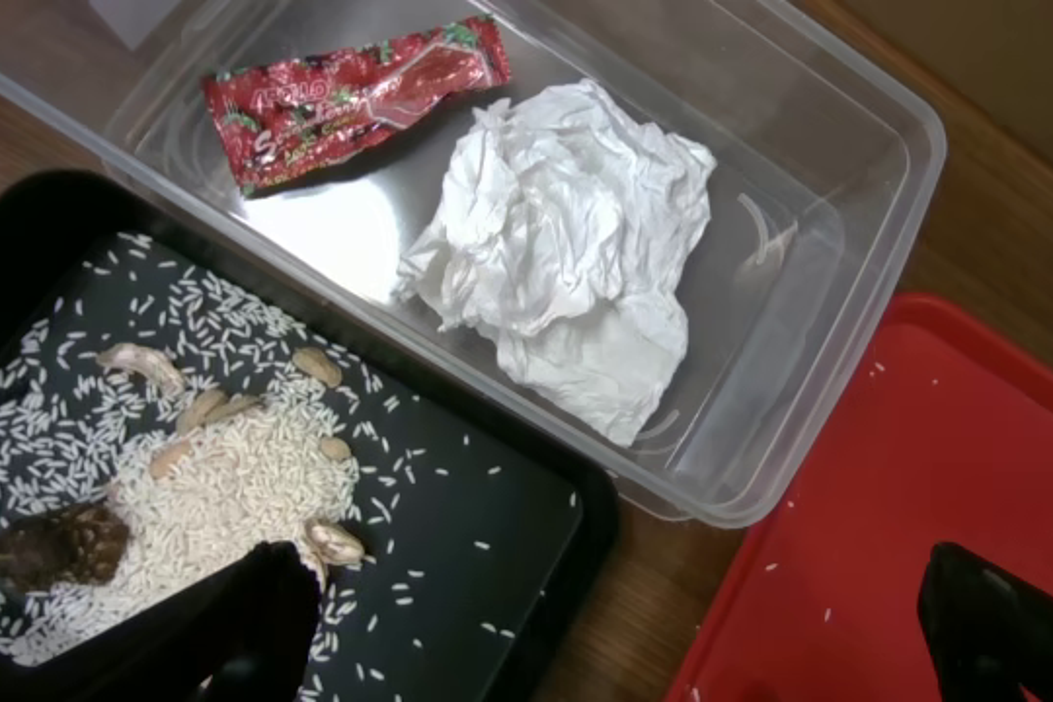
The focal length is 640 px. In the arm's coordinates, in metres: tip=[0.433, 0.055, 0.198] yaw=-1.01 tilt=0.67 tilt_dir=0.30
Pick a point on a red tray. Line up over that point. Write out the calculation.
Red tray: pixel (966, 455)
Where the gripper would land: (529, 506)
Gap right in the image ≈ 0.233 m
Gap up in the image ≈ 0.026 m
Image right, in the arm's axes = (cos(yaw), sin(yaw)) = (cos(-1.01), sin(-1.01)) = (0.532, -0.847)
Image up, in the arm's axes = (-sin(yaw), cos(yaw)) = (0.847, 0.532)
Move = gap right · image right + gap up · image up = 0.233 · (0.532, -0.847) + 0.026 · (0.847, 0.532) = (0.146, -0.184) m
Target = tip + move = (0.433, 0.055) + (0.146, -0.184) = (0.579, -0.129) m
Length of the move = √(0.146² + (-0.184)²) = 0.235 m
Lined up before moving (within 0.02 m)? 0.235 ≥ 0.02, so no
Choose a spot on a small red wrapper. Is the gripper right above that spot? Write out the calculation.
Small red wrapper: pixel (303, 110)
Where the gripper would land: (529, 506)
Gap right in the image ≈ -0.109 m
Gap up in the image ≈ 0.177 m
Image right, in the arm's axes = (cos(yaw), sin(yaw)) = (cos(-1.01), sin(-1.01)) = (0.532, -0.847)
Image up, in the arm's axes = (-sin(yaw), cos(yaw)) = (0.847, 0.532)
Move = gap right · image right + gap up · image up = -0.109 · (0.532, -0.847) + 0.177 · (0.847, 0.532) = (0.092, 0.186) m
Target = tip + move = (0.433, 0.055) + (0.092, 0.186) = (0.525, 0.241) m
Length of the move = √(0.092² + 0.186²) = 0.208 m
Lined up (within 0.02 m)? 0.208 ≥ 0.02, so no
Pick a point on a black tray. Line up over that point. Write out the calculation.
Black tray: pixel (61, 213)
Where the gripper would land: (529, 506)
Gap right in the image ≈ -0.195 m
Gap up in the image ≈ 0.116 m
Image right, in the arm's axes = (cos(yaw), sin(yaw)) = (cos(-1.01), sin(-1.01)) = (0.532, -0.847)
Image up, in the arm's axes = (-sin(yaw), cos(yaw)) = (0.847, 0.532)
Move = gap right · image right + gap up · image up = -0.195 · (0.532, -0.847) + 0.116 · (0.847, 0.532) = (-0.005, 0.227) m
Target = tip + move = (0.433, 0.055) + (-0.005, 0.227) = (0.428, 0.282) m
Length of the move = √((-0.005)² + 0.227²) = 0.227 m
Lined up before moving (within 0.02 m)? 0.227 ≥ 0.02, so no
